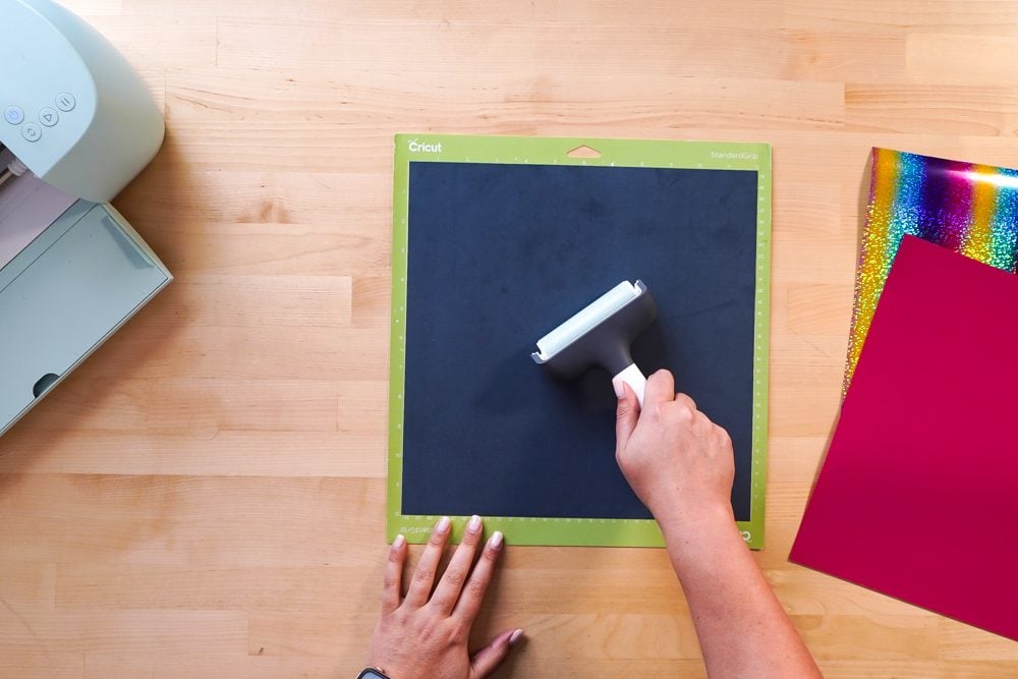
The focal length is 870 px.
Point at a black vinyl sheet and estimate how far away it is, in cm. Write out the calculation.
Position in the image: (529, 290)
Opposite edges: (401, 510), (746, 171)
Apparent size = √((746 - 401)² + (510 - 171)²) = 484 px
Real size ≈ 42.9 cm
Distance = focal length × real size / apparent size = 870 × 42.9 / 484 = 77.1 cm
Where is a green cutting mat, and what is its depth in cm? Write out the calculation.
Position in the image: (560, 156)
Opposite edges: (545, 544), (594, 140)
Apparent size = √((594 - 545)² + (544 - 140)²) = 407 px
Real size ≈ 36.1 cm
Distance = focal length × real size / apparent size = 870 × 36.1 / 407 = 77.2 cm
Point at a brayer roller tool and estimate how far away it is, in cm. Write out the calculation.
Position in the image: (602, 336)
Opposite edges: (548, 370), (656, 304)
Apparent size = √((656 - 548)² + (370 - 304)²) = 127 px
Real size ≈ 10.5 cm
Distance = focal length × real size / apparent size = 870 × 10.5 / 127 = 71.9 cm
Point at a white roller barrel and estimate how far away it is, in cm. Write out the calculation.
Position in the image: (587, 321)
Opposite edges: (540, 354), (636, 287)
Apparent size = √((636 - 540)² + (354 - 287)²) = 117 px
Real size ≈ 9.8 cm
Distance = focal length × real size / apparent size = 870 × 9.8 / 117 = 72.9 cm
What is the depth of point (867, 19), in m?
0.78
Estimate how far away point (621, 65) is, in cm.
77.5
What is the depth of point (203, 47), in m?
0.77
